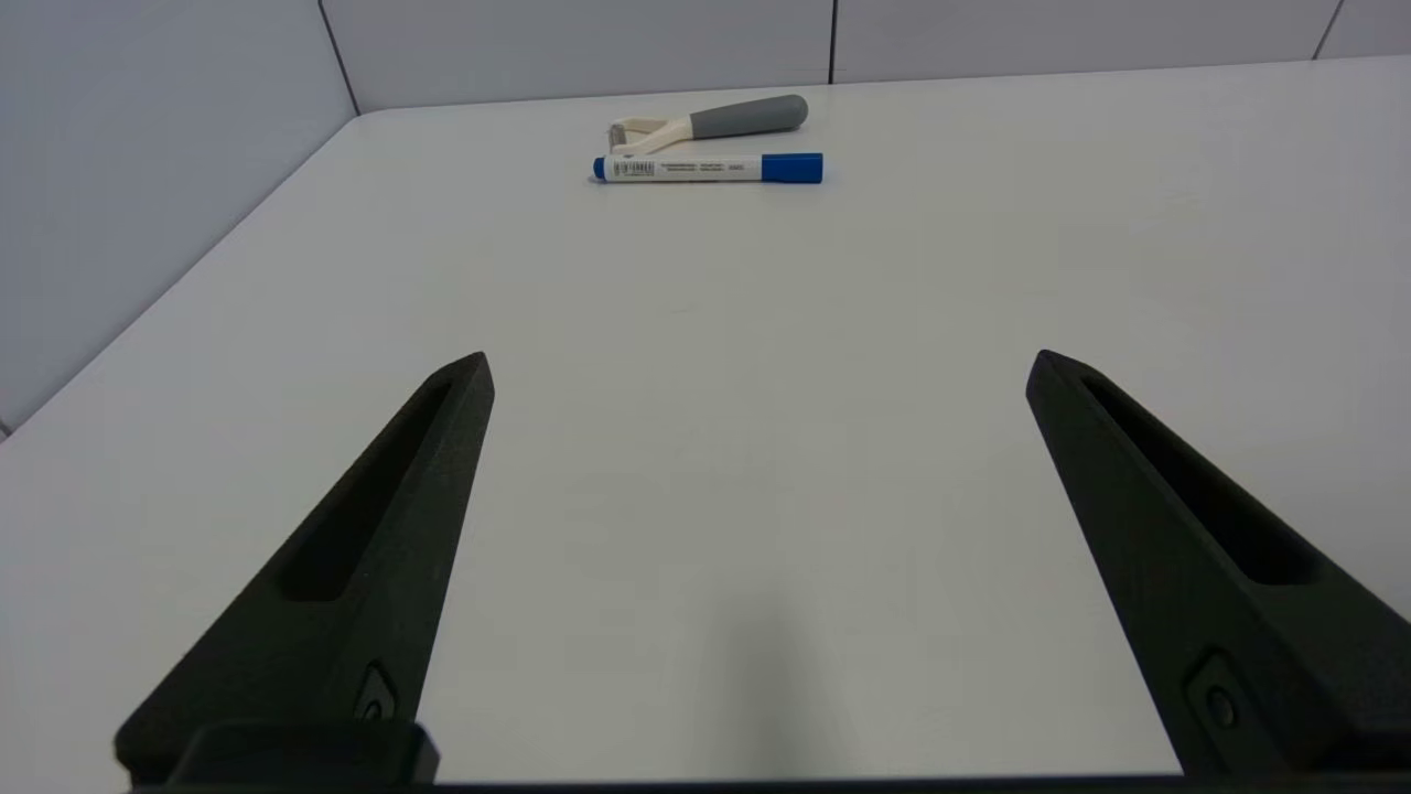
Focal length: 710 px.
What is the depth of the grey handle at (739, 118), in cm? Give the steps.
Actual size ≈ 8.3 cm
Opposite edges: (692, 125), (807, 110)
Apparent size = sqrt((807 - 692)^2 + (125 - 110)^2) = 116 px
Distance = focal length * actual size / apparent size = 710 * 8.3 / 116 = 50.8 cm
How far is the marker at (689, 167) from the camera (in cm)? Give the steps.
Actual size ≈ 14.6 cm
Opposite edges: (593, 167), (821, 167)
Apparent size = 821 - 593 = 228 px
Distance = focal length * actual size / apparent size = 710 * 14.6 / 228 = 45.5 cm
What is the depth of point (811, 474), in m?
0.258
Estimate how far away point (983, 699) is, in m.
0.192
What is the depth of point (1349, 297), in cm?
32.8
